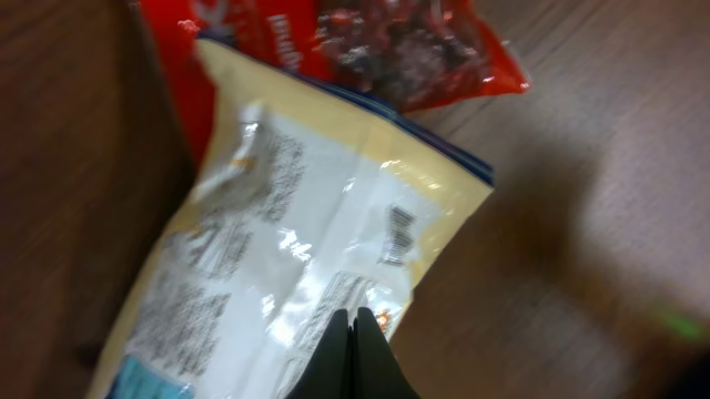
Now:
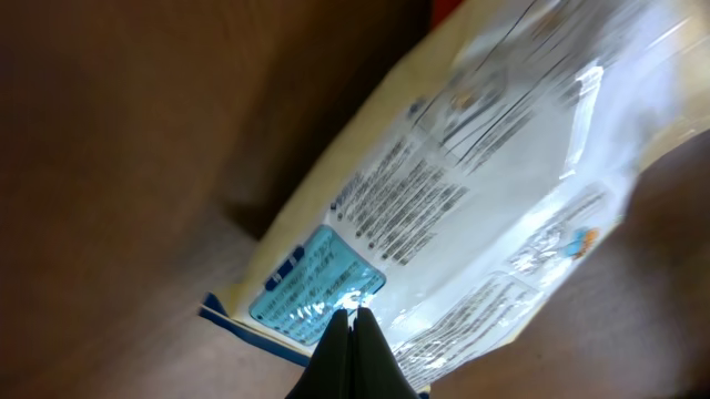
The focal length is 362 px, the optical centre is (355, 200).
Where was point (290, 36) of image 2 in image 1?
[95, 196]
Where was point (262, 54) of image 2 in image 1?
[74, 216]
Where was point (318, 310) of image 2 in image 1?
out of view
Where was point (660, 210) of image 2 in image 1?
[499, 257]
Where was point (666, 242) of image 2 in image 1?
[521, 284]
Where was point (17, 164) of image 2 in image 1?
out of view
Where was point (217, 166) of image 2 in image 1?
[56, 320]
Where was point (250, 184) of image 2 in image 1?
[93, 328]
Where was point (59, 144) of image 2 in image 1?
out of view
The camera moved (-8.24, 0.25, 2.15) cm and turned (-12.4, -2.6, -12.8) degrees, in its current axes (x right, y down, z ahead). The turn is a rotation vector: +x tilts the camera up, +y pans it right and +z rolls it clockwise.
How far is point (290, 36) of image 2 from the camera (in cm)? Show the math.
Same point in image 1: (95, 196)
Lens distortion: small
Corrected for the turn = (95, 196) rotated by (12.4, 2.6, 12.8) degrees = (125, 61)
Disparity in x = 125 - 290 = -165 px
Pixels from centre = 125 - 355 = -230 px
Depth = (focal length × move right - pixels from centre × move ahead) / disparity = (362 × (-8.24) - (-230) × 2.15) / (-165) = (-2982.88 - (-494.5)) / (-165) = -2488.38 / (-165) = 15.1 cm
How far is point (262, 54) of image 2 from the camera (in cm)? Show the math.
Same point in image 1: (74, 216)
Lens distortion: small
Corrected for the turn = (74, 216) rotated by (12.4, 2.6, 12.8) degrees = (103, 77)
Disparity in x = 103 - 262 = -159 px
Pixels from centre = 103 - 355 = -252 px
Depth = (focal length × move right - pixels from centre × move ahead) / disparity = (362 × (-8.24) - (-252) × 2.15) / (-159) = (-2982.88 - (-541.8)) / (-159) = -2441.08 / (-159) = 15.4 cm
